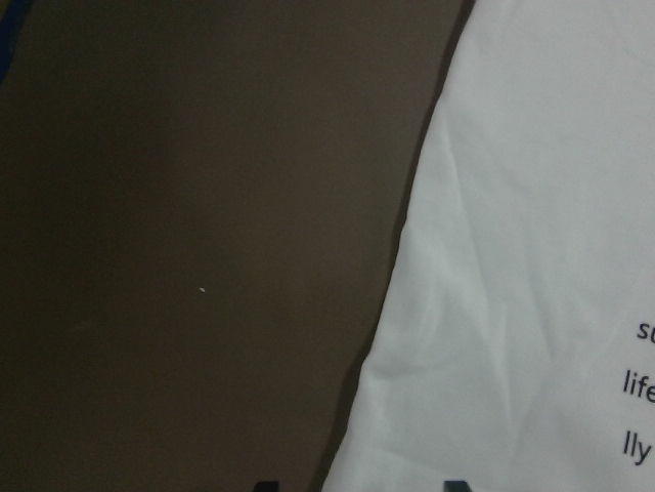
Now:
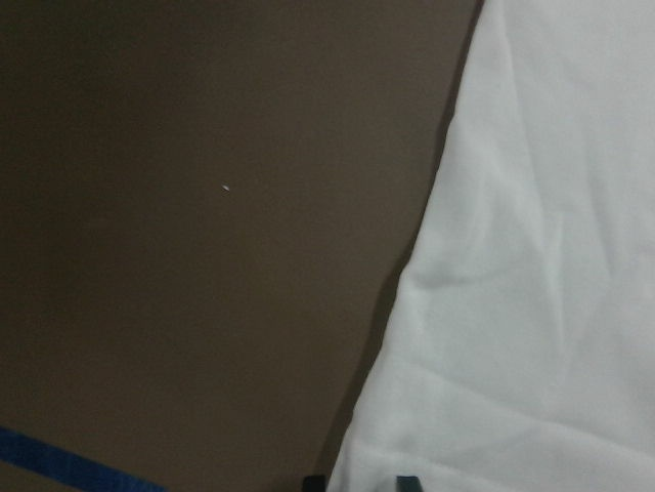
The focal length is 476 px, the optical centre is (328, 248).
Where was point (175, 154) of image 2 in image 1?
[157, 265]
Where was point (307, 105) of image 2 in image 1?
[275, 216]
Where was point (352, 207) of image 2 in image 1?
[317, 306]
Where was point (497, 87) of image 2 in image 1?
[444, 195]
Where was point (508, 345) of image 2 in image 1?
[460, 427]
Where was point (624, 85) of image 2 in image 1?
[557, 188]
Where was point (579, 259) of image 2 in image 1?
[522, 346]
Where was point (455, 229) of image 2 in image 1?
[410, 322]
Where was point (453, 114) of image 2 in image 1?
[405, 220]
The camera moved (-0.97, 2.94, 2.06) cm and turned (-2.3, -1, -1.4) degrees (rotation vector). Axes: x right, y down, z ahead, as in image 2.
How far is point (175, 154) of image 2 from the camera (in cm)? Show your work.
Same point in image 1: (157, 265)
Lens distortion: small
Corrected for the turn = (157, 265) rotated by (2.3, 1, 1.4) degrees = (166, 242)
Disparity in y = 242 - 154 = 88 px
Pixels from centre = 242 - 248 = -6 px
Depth = (focal length * move down - pixels from centre * move ahead) / disparity = (476 * 2.94 - (-6) * 2.06) / 88 = (1399.44 - (-12.36)) / 88 = 1411.8 / 88 = 16.0 cm
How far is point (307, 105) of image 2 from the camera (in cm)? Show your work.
Same point in image 1: (275, 216)
Lens distortion: small
Corrected for the turn = (275, 216) rotated by (2.3, 1, 1.4) degrees = (284, 196)
Disparity in y = 196 - 105 = 91 px
Pixels from centre = 196 - 248 = -52 px
Depth = (focal length * move down - pixels from centre * move ahead) / disparity = (476 * 2.94 - (-52) * 2.06) / 91 = (1399.44 - (-107.12)) / 91 = 1506.56 / 91 = 16.6 cm
